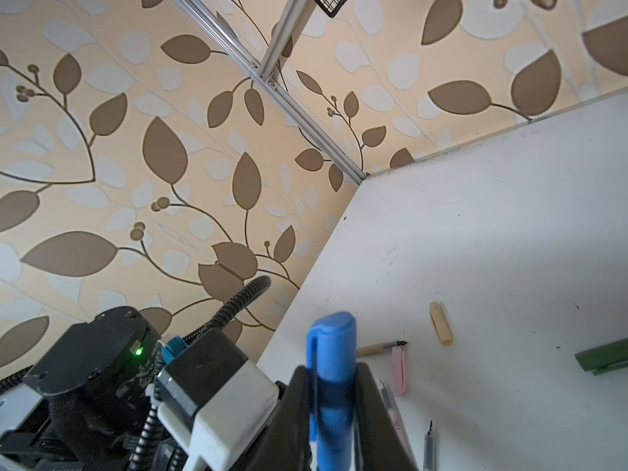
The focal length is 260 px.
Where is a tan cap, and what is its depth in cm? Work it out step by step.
Pixel: (441, 325)
Endpoints: (432, 302), (449, 344)
Apparent size = √((449 - 432)² + (344 - 302)²) = 45 px
Real size ≈ 5.6 cm
Distance = focal length × real size / apparent size = 260 × 5.6 / 45 = 32.4 cm
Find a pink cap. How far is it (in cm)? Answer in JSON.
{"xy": [399, 370], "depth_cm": 35.3}
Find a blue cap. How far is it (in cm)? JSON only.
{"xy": [331, 350], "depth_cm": 8.1}
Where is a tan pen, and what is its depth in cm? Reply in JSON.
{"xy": [381, 347], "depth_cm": 39.6}
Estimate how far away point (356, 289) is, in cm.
54.2
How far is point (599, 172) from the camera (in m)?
0.312
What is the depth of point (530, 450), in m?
0.222
